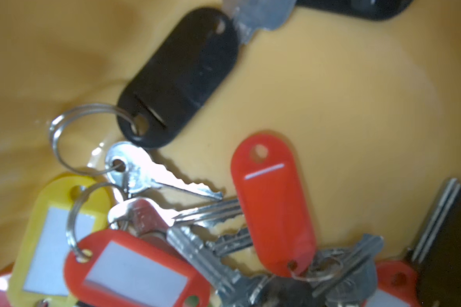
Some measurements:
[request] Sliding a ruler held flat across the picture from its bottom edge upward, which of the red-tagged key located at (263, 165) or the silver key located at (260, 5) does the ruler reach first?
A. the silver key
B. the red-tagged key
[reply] B
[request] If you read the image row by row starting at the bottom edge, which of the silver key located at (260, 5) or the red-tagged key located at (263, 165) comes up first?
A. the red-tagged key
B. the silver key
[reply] A
